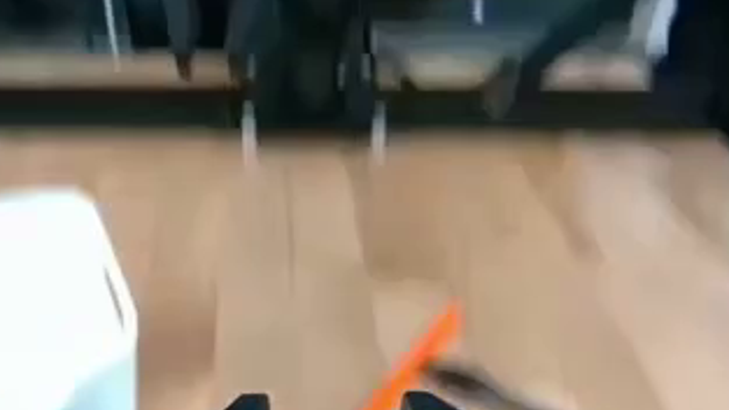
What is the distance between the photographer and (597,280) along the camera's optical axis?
49.9cm

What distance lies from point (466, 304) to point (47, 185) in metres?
0.32

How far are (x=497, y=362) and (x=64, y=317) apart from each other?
0.23m

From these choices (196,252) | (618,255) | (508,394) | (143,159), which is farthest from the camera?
(143,159)

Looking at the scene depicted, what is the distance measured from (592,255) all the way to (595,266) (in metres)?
0.01

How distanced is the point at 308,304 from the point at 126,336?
0.16 meters

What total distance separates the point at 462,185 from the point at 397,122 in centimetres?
10.5

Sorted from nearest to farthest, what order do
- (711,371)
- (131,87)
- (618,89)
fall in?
(711,371) < (131,87) < (618,89)

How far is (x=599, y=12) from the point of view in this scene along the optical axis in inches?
25.04

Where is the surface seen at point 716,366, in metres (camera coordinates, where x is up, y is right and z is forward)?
(-0.091, 0.193, 0.436)

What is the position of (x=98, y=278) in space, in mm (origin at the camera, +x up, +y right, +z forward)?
(-34, -124, 340)

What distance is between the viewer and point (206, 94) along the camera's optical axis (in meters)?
0.66

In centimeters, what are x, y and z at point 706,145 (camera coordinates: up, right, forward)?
(4.8, 28.9, 69.4)

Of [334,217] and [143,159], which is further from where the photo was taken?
[143,159]

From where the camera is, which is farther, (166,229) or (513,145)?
(513,145)

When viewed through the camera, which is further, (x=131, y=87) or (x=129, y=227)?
(x=131, y=87)

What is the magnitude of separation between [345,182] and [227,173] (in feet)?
0.30

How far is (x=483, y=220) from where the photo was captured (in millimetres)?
552

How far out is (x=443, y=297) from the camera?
46.8 cm

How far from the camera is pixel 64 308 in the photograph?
368 millimetres

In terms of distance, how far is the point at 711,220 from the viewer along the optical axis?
58.0 centimetres

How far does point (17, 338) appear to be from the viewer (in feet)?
1.27

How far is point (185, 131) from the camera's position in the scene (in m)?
0.64
